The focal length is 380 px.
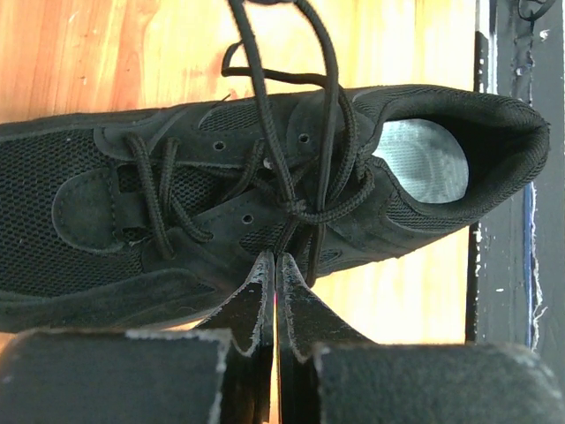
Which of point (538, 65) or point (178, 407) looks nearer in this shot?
point (178, 407)

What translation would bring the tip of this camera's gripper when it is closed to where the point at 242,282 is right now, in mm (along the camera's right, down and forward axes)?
(-14, 10, 8)

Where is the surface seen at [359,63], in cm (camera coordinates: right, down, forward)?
(5.5, -10.6, 27.4)

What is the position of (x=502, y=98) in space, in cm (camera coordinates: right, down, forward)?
(9.6, -4.9, 16.6)

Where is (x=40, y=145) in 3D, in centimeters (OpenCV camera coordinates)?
(-8.3, -2.3, 12.9)

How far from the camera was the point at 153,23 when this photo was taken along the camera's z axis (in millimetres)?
213

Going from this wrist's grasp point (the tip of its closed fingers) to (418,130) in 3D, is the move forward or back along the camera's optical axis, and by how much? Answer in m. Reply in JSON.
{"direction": "forward", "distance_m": 0.069}

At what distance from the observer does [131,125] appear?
0.135 meters

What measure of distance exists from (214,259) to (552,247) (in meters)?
0.343

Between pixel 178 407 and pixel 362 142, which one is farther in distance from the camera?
pixel 362 142

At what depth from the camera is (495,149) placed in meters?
0.184

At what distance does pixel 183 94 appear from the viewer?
0.711 feet

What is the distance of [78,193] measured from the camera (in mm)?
126

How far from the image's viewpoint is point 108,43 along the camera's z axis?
0.661 feet

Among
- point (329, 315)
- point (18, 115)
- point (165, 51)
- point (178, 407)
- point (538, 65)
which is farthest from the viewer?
point (538, 65)

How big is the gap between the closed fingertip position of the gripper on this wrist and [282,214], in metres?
0.019

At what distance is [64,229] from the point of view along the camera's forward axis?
0.123 meters

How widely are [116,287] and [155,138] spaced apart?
56 mm

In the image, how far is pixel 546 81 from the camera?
367 mm

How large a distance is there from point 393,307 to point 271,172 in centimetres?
17.7

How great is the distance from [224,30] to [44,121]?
0.434 feet

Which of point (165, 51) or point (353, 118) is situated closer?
point (353, 118)

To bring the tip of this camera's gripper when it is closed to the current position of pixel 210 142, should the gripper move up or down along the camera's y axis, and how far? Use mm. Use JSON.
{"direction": "up", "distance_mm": 43}

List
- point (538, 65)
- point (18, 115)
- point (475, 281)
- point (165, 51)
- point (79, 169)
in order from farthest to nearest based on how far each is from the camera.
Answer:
point (538, 65) → point (475, 281) → point (165, 51) → point (18, 115) → point (79, 169)

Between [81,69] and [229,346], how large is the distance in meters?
0.207

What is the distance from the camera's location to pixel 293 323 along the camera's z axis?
0.081m
